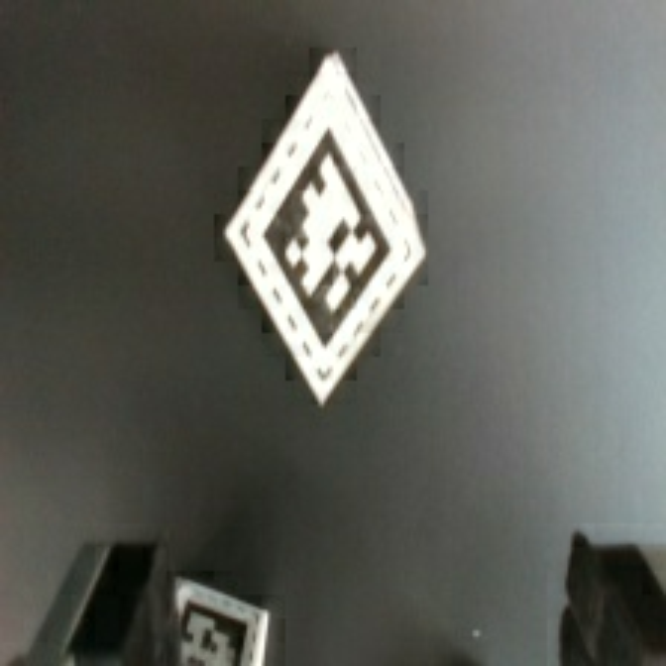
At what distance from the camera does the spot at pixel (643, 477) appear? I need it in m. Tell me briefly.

The spot at pixel (643, 477) sits 0.139m from the camera.

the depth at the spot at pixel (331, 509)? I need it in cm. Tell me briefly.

The distance between the lens and the spot at pixel (331, 509) is 14.7cm.

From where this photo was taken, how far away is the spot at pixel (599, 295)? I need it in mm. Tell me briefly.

Relative to the camera, the spot at pixel (599, 295) sits at a depth of 130mm.

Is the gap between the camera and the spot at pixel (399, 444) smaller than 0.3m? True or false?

True

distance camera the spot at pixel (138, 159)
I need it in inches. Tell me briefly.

In this image, the depth of the spot at pixel (138, 159) is roughly 5.1in.

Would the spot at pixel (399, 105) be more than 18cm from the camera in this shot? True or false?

False

